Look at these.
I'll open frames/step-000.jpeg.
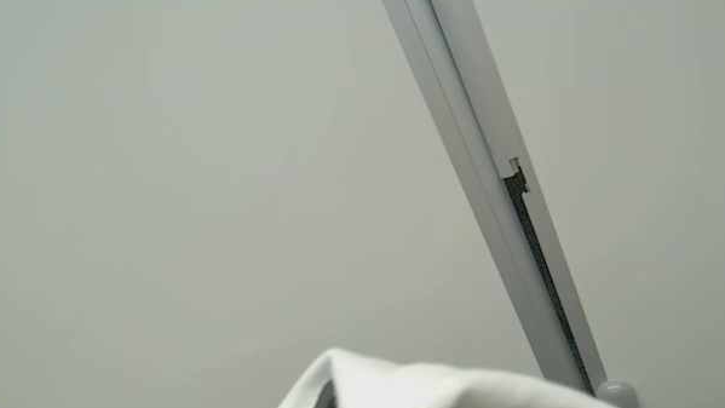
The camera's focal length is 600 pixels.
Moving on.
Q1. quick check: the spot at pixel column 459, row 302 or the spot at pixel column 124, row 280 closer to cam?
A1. spot at pixel column 459, row 302

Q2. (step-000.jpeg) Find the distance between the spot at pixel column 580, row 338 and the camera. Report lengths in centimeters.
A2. 61.9

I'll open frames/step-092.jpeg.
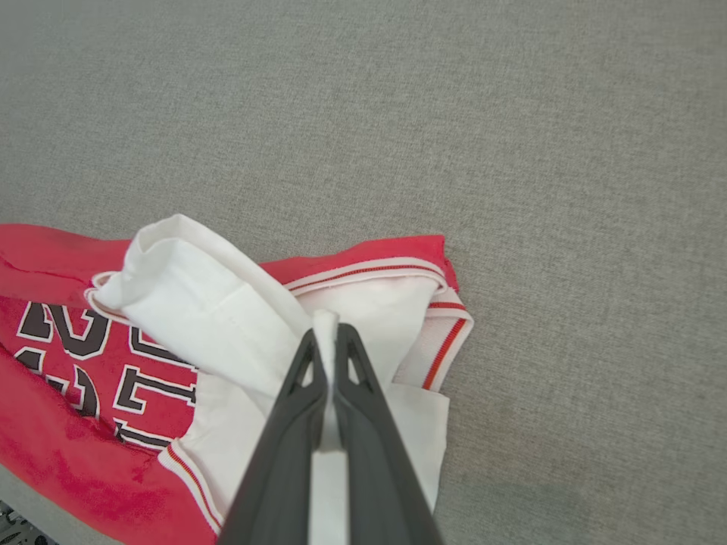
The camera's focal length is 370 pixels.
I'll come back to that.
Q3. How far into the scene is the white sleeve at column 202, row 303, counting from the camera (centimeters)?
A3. 11.6

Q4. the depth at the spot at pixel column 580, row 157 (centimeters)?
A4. 20.1

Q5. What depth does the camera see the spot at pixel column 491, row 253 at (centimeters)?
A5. 19.1

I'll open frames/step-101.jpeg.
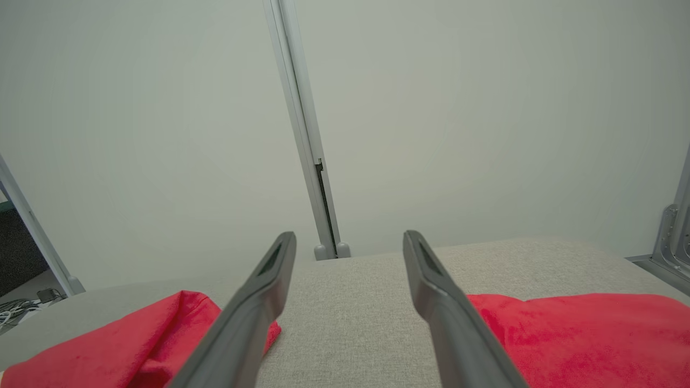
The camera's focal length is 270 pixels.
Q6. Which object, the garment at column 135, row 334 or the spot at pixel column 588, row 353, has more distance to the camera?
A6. garment at column 135, row 334

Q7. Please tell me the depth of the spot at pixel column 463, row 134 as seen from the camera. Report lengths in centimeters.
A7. 68.5

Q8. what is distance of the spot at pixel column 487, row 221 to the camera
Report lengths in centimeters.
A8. 74.8

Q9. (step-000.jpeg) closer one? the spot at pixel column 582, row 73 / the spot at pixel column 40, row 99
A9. spot at pixel column 582, row 73

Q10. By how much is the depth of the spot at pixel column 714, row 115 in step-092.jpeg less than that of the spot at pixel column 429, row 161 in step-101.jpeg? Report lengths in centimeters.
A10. 51.1

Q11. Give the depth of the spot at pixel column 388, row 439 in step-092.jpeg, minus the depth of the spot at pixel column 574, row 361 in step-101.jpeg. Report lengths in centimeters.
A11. -14.2

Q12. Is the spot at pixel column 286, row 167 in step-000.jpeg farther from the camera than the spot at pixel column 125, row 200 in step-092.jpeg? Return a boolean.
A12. True

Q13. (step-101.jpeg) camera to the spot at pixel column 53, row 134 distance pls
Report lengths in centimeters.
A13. 75.3

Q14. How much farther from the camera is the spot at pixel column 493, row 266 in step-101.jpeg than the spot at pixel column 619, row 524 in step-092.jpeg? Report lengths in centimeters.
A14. 22.6

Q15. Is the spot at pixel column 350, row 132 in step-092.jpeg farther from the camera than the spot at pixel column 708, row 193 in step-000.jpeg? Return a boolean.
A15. False

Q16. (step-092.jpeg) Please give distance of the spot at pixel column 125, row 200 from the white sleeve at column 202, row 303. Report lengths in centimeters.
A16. 17.2

